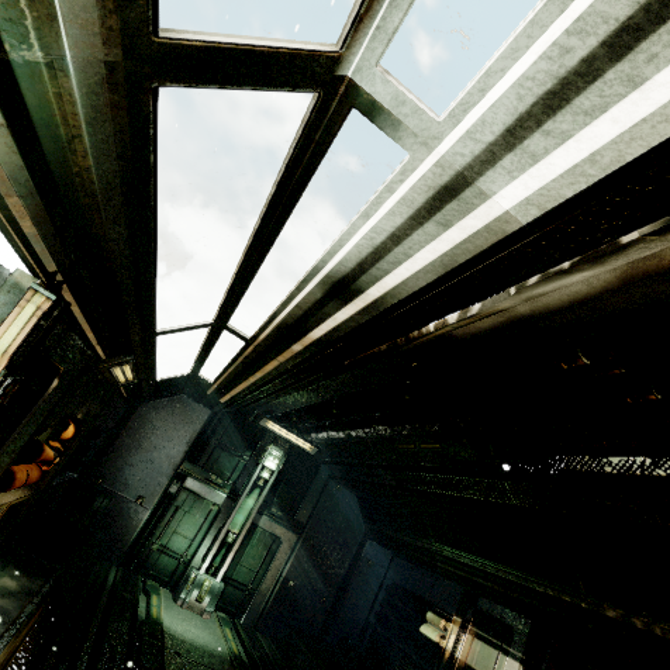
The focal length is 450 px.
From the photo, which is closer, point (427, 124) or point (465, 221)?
point (427, 124)

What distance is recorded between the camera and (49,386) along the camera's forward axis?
3.89 m

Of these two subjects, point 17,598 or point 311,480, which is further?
point 311,480

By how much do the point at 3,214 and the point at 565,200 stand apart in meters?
2.28

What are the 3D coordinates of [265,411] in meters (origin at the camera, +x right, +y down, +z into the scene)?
(-1.85, 2.09, 12.04)

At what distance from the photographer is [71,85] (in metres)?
1.43

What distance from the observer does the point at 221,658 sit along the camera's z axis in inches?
310

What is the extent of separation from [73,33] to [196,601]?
1098 centimetres

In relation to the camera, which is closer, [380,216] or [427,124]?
[427,124]

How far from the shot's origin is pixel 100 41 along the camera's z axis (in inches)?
51.7

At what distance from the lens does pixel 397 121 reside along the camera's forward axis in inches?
69.0

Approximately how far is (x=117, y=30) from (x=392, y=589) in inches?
511

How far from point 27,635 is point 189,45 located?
19.8 feet

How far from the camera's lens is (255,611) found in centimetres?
1076

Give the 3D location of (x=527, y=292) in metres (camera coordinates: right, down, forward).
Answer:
(1.26, -0.27, 2.94)

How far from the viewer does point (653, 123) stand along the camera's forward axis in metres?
1.33

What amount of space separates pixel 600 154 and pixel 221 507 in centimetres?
1137

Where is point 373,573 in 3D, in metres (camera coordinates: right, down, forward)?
(1.08, 6.60, 12.02)

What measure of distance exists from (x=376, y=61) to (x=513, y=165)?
601 mm

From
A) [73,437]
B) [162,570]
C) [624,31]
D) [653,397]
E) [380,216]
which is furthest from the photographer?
[162,570]

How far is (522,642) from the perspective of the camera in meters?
7.51

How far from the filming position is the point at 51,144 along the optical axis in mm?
1650

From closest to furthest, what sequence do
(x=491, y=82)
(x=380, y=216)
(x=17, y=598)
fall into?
(x=491, y=82)
(x=380, y=216)
(x=17, y=598)
